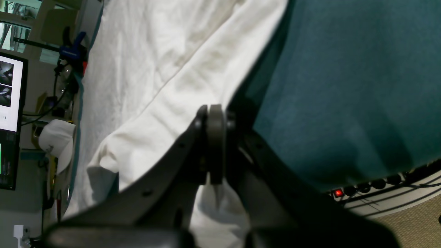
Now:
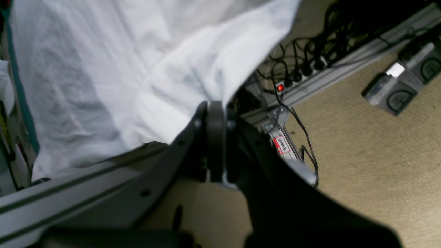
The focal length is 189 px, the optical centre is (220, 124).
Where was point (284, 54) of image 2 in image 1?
hidden
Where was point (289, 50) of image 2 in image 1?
hidden
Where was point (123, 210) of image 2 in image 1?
on the gripper
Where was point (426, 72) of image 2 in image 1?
out of view
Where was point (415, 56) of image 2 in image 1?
out of view
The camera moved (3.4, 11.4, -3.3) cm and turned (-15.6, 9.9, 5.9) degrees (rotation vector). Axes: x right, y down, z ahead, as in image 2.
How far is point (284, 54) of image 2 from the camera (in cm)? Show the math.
In image 1: hidden, so can't triangulate
Depth by eye ≈ 70.6 cm
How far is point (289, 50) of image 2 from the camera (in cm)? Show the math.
In image 1: hidden, so can't triangulate
Depth by eye ≈ 69.5 cm
